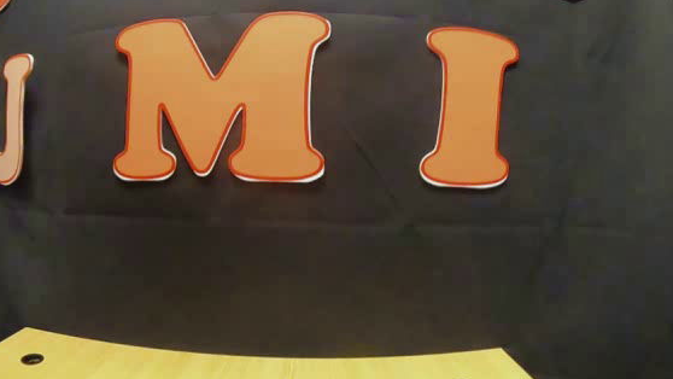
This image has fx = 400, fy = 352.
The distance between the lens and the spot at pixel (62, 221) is 54.7 centimeters.
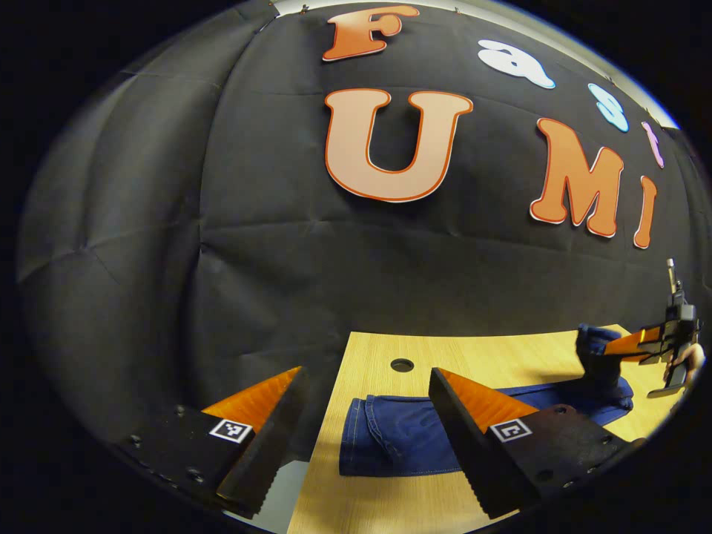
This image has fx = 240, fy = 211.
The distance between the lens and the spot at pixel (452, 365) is 15.3 centimeters.
